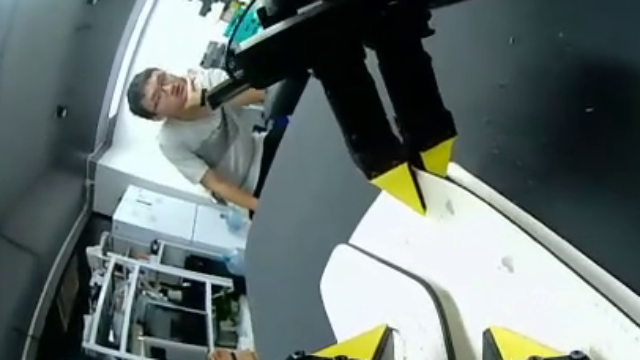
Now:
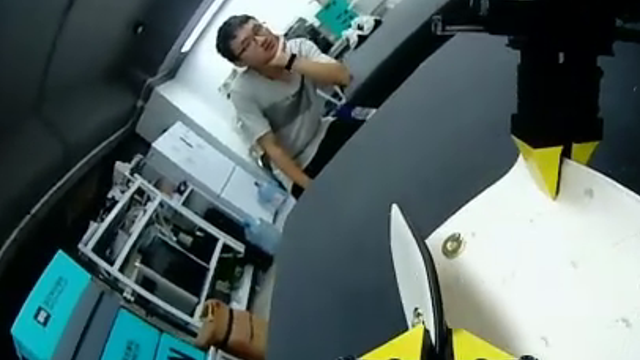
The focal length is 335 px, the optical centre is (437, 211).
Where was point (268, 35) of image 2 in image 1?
[175, 81]
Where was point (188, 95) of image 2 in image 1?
[129, 156]
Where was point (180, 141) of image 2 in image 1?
[137, 203]
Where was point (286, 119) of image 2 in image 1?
[219, 152]
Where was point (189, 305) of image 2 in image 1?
[202, 357]
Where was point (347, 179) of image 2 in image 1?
[279, 205]
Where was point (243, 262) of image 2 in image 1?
[236, 295]
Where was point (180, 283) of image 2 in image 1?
[186, 339]
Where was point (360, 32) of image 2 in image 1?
hidden
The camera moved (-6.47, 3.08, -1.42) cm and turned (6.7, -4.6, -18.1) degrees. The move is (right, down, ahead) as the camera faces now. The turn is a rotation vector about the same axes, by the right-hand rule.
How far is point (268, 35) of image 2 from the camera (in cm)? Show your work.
Match in image 1: (175, 81)
Lens distortion: too large to triangulate
Depth: about 94.5 cm
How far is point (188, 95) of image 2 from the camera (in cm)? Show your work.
Match in image 1: (129, 156)
Lens distortion: too large to triangulate
Depth: about 393.7 cm
